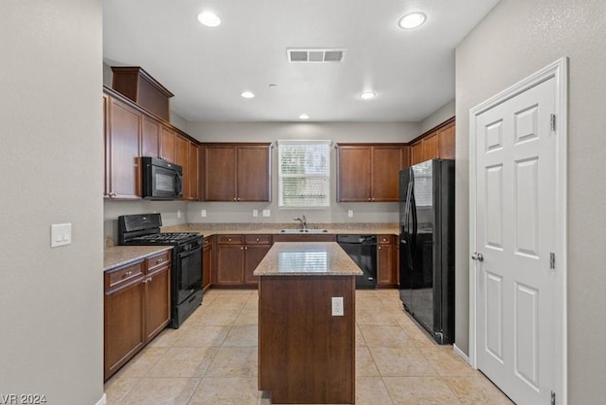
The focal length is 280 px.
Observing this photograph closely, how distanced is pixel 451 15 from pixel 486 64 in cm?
47

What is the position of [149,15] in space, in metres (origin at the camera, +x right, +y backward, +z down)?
(-1.18, -2.20, -1.45)

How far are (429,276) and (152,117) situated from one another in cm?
351

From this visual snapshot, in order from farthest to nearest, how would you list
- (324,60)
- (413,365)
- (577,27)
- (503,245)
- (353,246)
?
(353,246)
(324,60)
(413,365)
(503,245)
(577,27)

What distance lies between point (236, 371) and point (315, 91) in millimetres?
3218

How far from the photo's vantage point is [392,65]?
119 inches

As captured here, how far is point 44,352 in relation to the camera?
1464 millimetres

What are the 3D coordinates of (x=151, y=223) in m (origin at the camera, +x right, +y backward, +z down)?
(-1.98, -3.71, 0.28)

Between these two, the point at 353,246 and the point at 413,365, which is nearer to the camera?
the point at 413,365

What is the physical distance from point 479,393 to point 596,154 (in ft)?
5.74

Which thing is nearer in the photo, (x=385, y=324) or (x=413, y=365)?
(x=413, y=365)

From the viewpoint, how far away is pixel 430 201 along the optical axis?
9.56 ft

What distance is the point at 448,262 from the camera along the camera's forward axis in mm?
2838

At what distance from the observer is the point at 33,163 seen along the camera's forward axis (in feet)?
4.66

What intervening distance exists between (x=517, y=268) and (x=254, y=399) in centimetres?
201

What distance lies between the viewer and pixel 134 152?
293 cm

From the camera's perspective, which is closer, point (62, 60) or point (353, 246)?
point (62, 60)

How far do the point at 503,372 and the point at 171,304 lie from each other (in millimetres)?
3084

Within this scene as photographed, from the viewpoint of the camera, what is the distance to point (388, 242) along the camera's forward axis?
4.60 meters

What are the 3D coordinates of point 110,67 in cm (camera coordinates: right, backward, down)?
(-205, -301, -143)

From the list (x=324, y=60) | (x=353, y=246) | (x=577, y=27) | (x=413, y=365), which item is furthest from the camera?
(x=353, y=246)

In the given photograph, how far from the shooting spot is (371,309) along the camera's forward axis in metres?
3.75

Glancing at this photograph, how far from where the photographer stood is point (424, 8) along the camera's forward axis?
213cm
